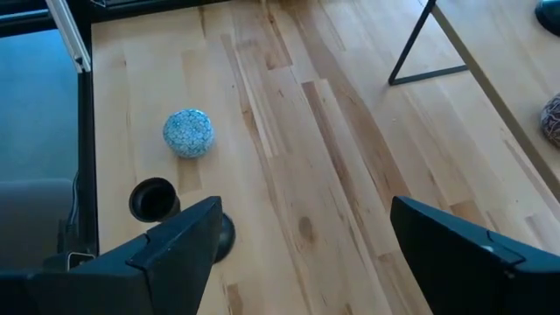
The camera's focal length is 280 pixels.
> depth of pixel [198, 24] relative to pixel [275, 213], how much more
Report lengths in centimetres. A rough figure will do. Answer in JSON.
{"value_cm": 13}
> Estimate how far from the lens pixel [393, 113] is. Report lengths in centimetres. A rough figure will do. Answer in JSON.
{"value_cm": 44}
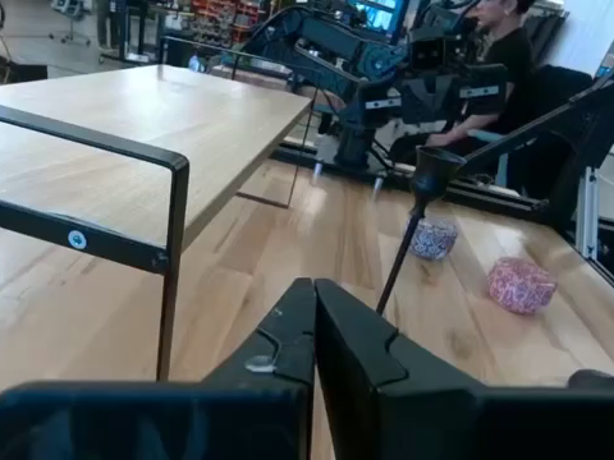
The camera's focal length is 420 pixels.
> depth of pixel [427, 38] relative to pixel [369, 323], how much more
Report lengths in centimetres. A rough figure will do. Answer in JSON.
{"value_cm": 48}
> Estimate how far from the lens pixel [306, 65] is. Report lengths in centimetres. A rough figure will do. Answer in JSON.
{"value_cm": 73}
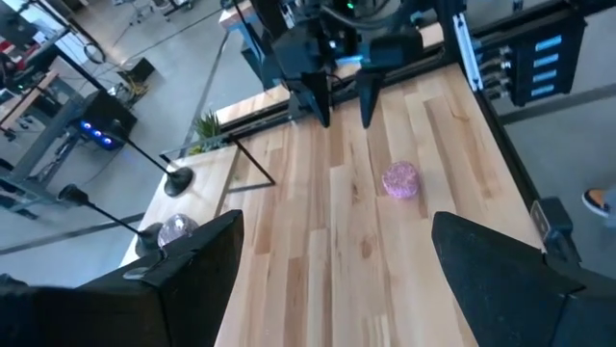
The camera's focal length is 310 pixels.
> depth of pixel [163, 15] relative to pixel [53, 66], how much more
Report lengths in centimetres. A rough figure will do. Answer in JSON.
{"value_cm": 198}
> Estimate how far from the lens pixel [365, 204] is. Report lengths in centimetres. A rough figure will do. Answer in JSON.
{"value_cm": 59}
